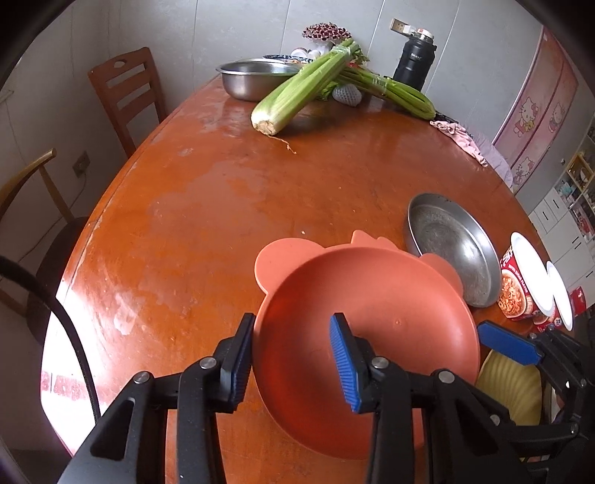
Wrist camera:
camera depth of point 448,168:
33.2 centimetres
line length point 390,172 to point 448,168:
18.2 centimetres
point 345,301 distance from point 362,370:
7.4 centimetres
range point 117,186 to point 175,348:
19.8 centimetres
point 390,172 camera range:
26.9 centimetres
